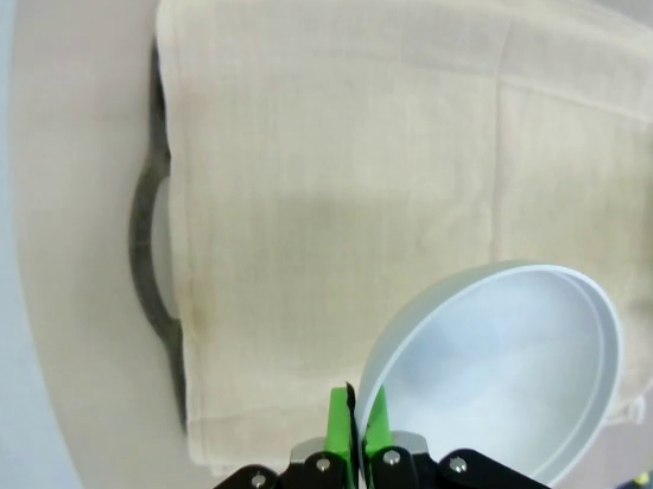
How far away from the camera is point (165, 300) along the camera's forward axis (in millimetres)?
243

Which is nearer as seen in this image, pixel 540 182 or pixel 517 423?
pixel 517 423

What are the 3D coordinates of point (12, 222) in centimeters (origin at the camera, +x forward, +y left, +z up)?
(21.2, 18.9, 1.4)

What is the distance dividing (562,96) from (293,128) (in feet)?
0.628

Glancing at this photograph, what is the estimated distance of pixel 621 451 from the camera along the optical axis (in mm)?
410

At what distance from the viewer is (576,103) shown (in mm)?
266

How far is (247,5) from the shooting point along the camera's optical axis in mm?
214

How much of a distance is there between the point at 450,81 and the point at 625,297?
26.2 centimetres

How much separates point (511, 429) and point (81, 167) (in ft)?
0.843

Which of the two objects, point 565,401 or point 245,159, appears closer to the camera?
point 565,401

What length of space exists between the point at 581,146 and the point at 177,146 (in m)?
0.275

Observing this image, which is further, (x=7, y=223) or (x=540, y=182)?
(x=540, y=182)

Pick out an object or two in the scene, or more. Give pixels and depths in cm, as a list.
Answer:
- beige mat (373, 173): 24.9 cm

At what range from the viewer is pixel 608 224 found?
0.993 feet

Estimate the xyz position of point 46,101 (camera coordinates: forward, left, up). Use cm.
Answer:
(20.2, 16.0, 8.3)

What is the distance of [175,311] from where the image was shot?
246mm

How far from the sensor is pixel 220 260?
0.802 feet

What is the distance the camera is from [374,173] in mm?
249
